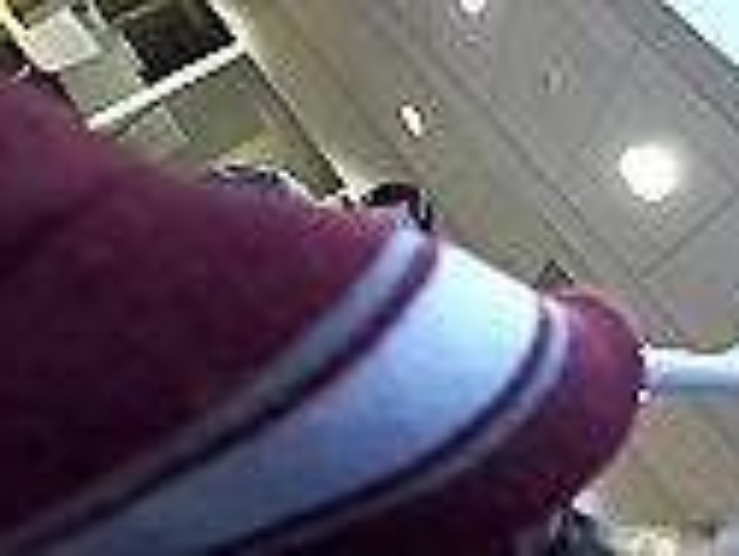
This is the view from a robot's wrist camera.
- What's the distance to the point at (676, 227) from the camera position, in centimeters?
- 211.9 cm
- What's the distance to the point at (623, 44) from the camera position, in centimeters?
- 180.0 cm
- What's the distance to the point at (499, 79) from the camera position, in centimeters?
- 242.0 cm
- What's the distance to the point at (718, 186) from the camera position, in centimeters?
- 183.4 cm
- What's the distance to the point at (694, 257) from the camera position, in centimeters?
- 213.5 cm
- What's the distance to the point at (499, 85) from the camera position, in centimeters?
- 244.3 cm
